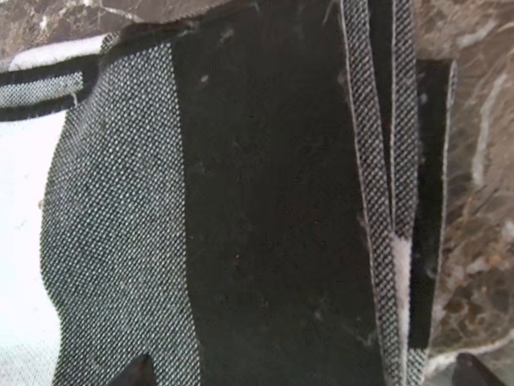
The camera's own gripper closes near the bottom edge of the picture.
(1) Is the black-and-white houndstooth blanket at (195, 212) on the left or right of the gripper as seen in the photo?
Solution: left
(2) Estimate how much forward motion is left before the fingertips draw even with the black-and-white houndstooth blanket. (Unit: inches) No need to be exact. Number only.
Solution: 2
